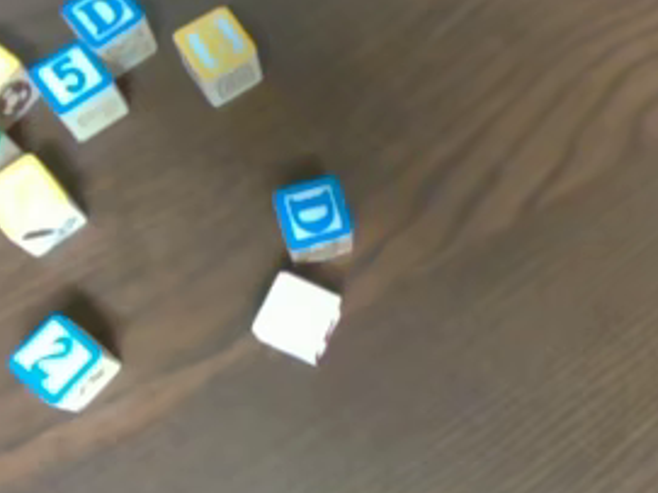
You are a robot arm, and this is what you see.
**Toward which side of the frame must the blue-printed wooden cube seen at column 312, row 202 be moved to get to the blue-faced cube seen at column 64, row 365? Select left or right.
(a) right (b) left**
b

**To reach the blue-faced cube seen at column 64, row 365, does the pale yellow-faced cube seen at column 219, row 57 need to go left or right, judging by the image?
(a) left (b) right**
a

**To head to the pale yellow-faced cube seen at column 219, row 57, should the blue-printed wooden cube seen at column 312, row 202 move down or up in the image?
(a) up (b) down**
a

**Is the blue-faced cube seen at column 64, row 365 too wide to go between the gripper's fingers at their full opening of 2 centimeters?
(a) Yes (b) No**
a

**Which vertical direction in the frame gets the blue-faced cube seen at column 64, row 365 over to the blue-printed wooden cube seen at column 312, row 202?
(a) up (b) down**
a

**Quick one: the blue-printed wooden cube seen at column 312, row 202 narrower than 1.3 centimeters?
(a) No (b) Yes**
a

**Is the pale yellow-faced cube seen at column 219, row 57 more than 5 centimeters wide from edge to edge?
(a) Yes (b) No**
b

